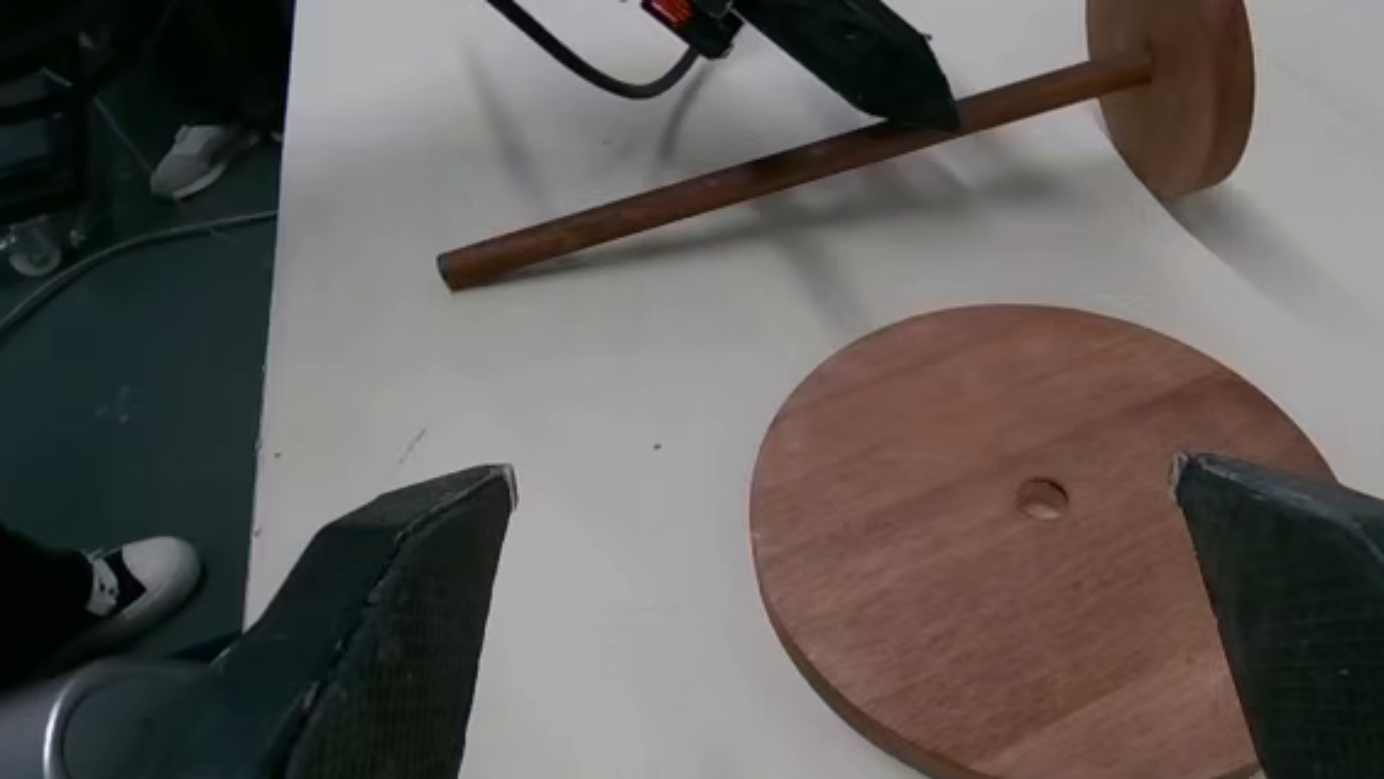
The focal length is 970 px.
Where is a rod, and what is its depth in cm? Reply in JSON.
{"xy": [469, 268], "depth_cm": 31.2}
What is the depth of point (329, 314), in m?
0.317
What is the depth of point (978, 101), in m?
0.312
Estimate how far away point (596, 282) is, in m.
0.314
